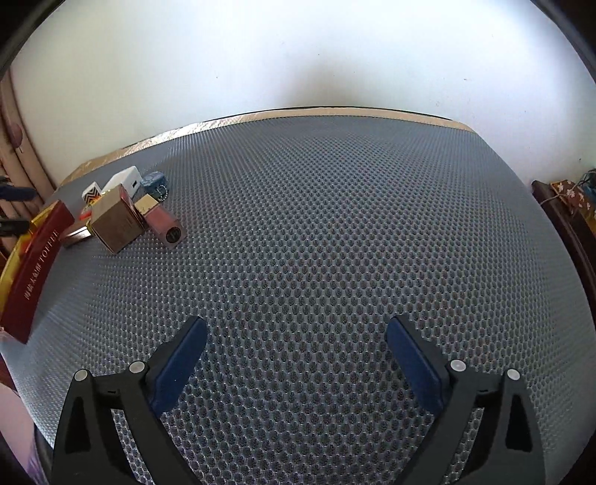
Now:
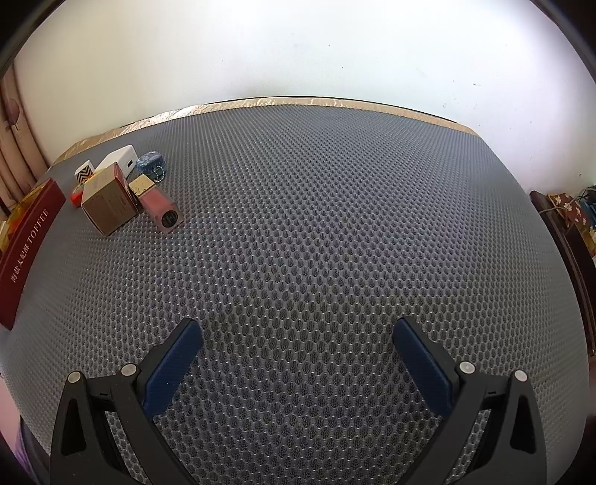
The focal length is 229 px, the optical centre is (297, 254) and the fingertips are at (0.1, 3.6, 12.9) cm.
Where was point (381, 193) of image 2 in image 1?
[373, 197]
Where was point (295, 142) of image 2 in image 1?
[290, 154]
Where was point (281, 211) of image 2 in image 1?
[277, 221]
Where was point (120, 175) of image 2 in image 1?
[125, 196]
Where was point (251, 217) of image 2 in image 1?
[248, 229]
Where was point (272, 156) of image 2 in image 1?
[268, 169]
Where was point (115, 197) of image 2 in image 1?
[121, 217]
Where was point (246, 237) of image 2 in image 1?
[244, 248]
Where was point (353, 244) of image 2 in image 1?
[345, 248]
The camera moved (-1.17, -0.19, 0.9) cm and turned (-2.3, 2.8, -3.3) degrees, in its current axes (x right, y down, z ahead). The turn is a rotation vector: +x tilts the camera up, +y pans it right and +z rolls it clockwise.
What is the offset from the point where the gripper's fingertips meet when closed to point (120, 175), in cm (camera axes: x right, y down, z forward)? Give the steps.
Match in image 1: (125, 196)
Lens distortion: too large to triangulate
Estimated depth ≈ 15.3 cm
Right of the camera ≈ -16.2 cm
Down from the camera ≈ -7.2 cm
From the fingertips = (right, down, depth) - fingertips = (-16.2, -7.2, 15.3) - (0.1, 3.6, 12.9) = (-16.3, -10.8, 2.4) cm
Is that point where the fingertips would close? no
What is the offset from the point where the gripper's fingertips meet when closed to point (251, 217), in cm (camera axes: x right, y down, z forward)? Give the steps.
Match in image 1: (248, 229)
Lens distortion: small
Without the rotation = (248, 229) rotated by (2.3, -2.8, 3.3) degrees = (238, 216)
Parallax in x = 238 - 251 = -13 px
Pixels from centre = 238 - 297 = -59 px
Depth = (focal length × move right - pixels from centre × move ahead) / parallax = (229 × (-1.17) - (-59) × 0.9) / (-13) = (-267.93 - (-53.1)) / (-13) = -214.83 / (-13) = 16.5 cm
Right of the camera = (x - centre x) × depth / focal length = (251 - 297) × 16.5 / 229 = -3.3 cm
Down from the camera = (y - centre y) × depth / focal length = (217 - 254) × 16.5 / 229 = -2.7 cm
From the fingertips = (right, down, depth) - fingertips = (-3.3, -2.7, 16.5) - (0.1, 3.6, 12.9) = (-3.4, -6.3, 3.6) cm
Is that point where the fingertips would close? no
